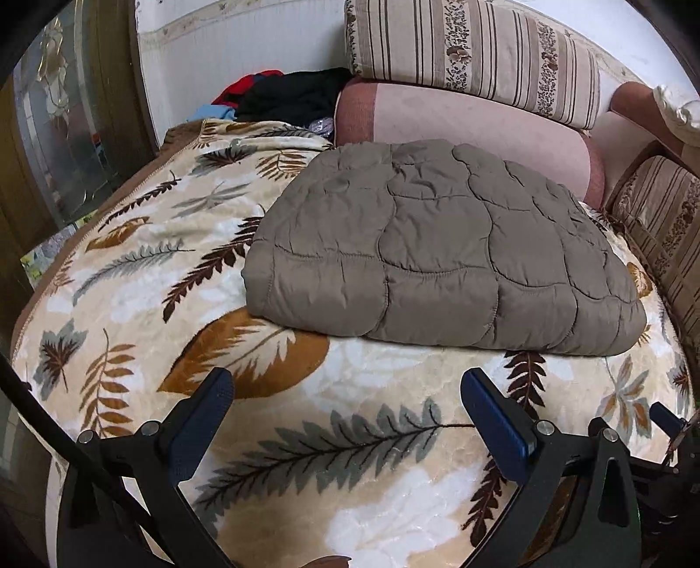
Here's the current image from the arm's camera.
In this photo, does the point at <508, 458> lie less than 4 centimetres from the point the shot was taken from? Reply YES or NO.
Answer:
NO
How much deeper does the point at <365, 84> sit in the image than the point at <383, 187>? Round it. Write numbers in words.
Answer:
Twenty-six centimetres
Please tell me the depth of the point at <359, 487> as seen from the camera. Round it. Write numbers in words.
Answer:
Seventeen centimetres
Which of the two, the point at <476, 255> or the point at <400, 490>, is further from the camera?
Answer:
The point at <476, 255>
